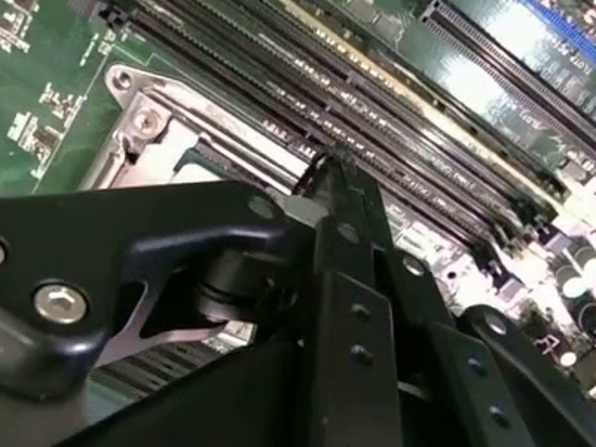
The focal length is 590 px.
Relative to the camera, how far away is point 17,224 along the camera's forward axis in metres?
0.082

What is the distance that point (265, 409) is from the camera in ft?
0.253

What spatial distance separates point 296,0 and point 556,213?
0.101 metres

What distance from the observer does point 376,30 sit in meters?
0.167

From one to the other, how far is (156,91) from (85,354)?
4.57 inches

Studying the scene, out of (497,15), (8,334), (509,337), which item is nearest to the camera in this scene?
(8,334)

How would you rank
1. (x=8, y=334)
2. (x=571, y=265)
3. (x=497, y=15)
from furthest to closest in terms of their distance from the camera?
(x=571, y=265), (x=497, y=15), (x=8, y=334)

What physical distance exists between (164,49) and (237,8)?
2.4 centimetres

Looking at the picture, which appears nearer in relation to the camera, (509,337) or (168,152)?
(509,337)

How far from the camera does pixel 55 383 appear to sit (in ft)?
0.237

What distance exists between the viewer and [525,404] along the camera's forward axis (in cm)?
10.5

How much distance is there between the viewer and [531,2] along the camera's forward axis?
0.158 meters

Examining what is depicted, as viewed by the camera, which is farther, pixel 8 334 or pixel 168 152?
pixel 168 152

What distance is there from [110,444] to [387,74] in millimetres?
135

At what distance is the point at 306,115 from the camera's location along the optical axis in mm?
178

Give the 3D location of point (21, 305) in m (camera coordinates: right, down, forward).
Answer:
(-0.033, 0.010, 0.071)

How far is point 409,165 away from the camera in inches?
7.29

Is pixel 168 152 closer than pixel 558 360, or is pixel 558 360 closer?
pixel 168 152

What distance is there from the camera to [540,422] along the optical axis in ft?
0.337

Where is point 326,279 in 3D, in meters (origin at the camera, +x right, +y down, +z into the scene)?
(0.005, 0.010, 0.100)

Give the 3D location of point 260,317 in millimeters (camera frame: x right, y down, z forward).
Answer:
(-7, 18, 114)

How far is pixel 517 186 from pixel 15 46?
0.157 metres

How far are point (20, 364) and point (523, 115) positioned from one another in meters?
0.158
